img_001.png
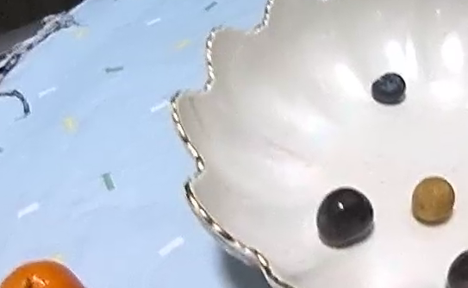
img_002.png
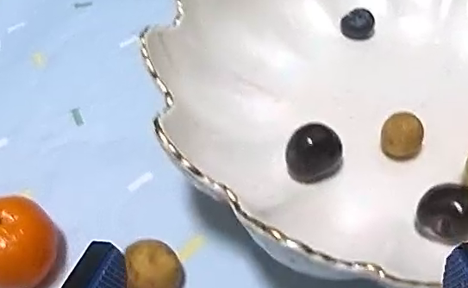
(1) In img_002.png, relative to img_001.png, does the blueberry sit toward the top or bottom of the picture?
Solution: top
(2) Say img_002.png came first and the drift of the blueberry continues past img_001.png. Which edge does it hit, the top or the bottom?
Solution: the bottom
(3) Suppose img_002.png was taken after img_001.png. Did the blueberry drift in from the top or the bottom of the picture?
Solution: the bottom
